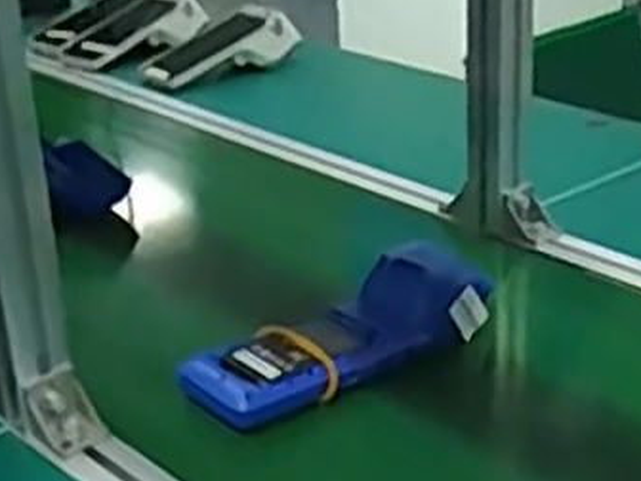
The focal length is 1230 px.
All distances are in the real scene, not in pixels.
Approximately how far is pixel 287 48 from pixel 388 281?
2.553ft

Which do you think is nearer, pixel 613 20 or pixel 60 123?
pixel 60 123

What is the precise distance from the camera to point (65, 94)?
1583mm

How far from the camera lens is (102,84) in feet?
5.29

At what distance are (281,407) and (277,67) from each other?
91.3 centimetres

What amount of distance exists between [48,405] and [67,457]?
0.04 m

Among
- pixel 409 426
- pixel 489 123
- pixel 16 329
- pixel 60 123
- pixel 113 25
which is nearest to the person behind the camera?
pixel 16 329

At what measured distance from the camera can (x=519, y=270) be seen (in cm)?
109.5

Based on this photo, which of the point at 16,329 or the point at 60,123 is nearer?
the point at 16,329

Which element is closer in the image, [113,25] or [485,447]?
[485,447]

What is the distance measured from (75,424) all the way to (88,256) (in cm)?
34.2

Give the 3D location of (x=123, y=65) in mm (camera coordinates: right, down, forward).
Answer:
(-264, -234, 1694)

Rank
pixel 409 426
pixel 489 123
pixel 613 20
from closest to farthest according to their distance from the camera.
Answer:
1. pixel 489 123
2. pixel 409 426
3. pixel 613 20

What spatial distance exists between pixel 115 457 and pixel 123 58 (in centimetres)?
96.1

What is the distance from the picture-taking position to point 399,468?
114.8 cm

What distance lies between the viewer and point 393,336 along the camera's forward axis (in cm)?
85.9

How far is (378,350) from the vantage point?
0.85m

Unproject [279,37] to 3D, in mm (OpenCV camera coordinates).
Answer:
(-52, -264, 1620)

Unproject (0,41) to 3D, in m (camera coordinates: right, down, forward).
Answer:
(-0.181, -0.113, 0.724)

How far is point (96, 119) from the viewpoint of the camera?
64.81 inches

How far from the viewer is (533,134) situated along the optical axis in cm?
126.4

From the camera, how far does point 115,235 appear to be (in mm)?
1161

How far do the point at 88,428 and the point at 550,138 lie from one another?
64.5 centimetres
